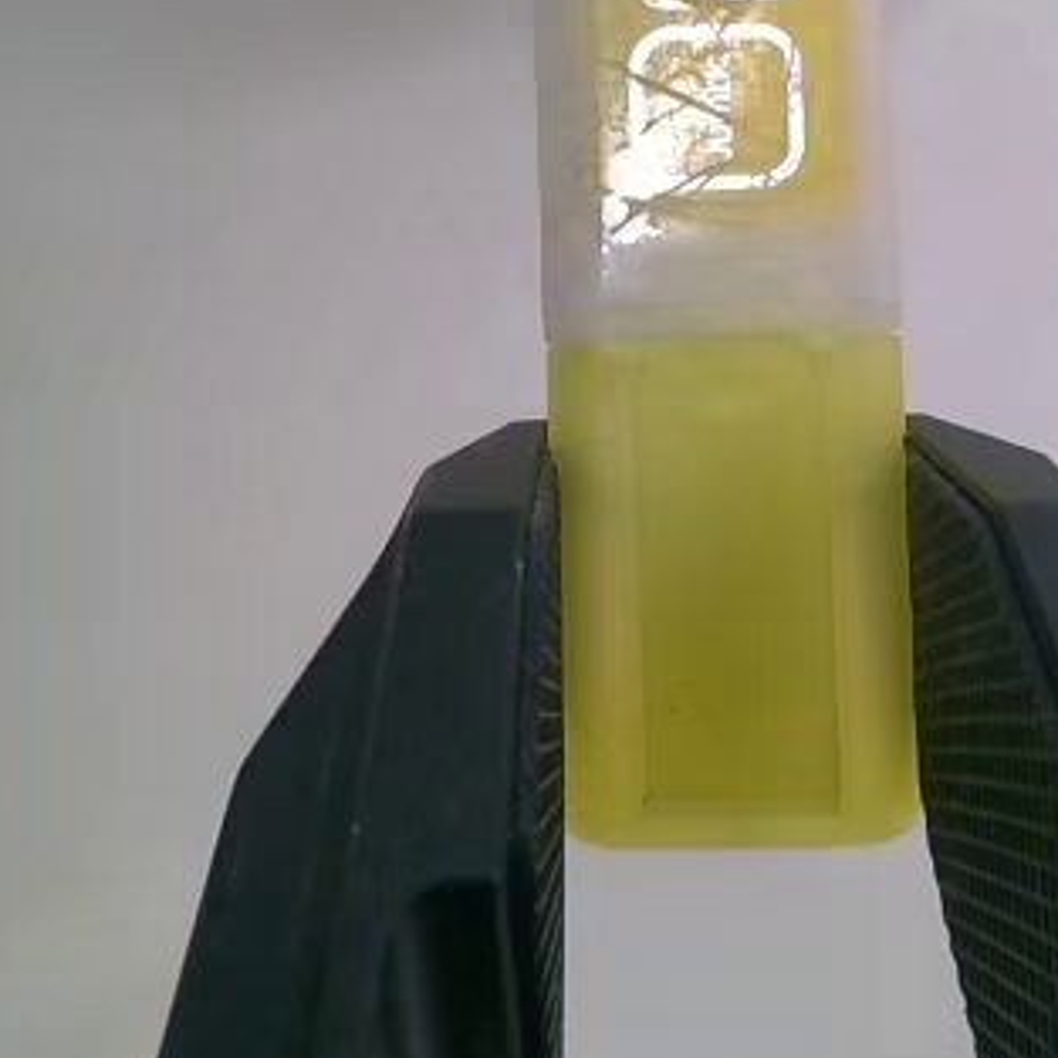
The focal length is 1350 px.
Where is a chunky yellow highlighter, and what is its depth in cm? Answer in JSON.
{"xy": [718, 197], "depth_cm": 9.1}
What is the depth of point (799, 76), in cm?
9.2
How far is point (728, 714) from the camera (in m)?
0.087
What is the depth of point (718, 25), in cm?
9.2
